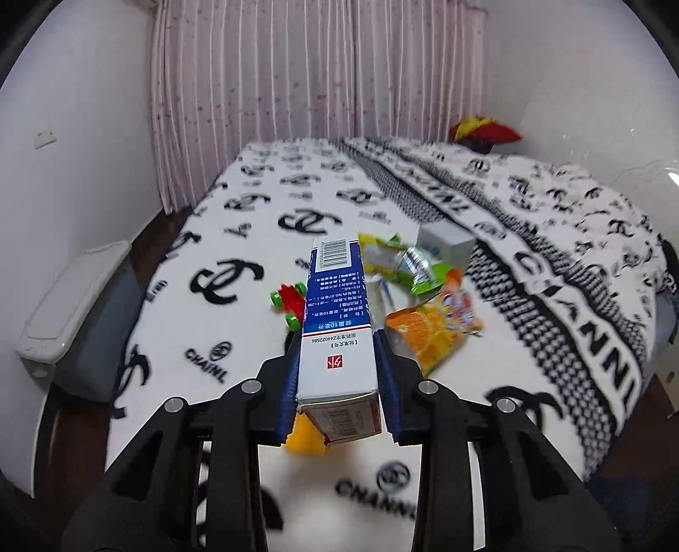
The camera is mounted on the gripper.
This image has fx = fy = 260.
1. Need depth of point (430, 283) from the camera. Roughly is fine.
29 cm
2. If I'm looking through this camera, how far away is point (242, 83)? Roughly is fine.
154 cm
3. Please estimate how far point (242, 83) lies from point (265, 94). Roughly is fine.
22 cm
4. Which object lies further away from the lens, point (265, 94) or point (528, 200)?
point (265, 94)
5. At what distance from the camera does point (504, 241) appear? Roughly is fine.
45 cm
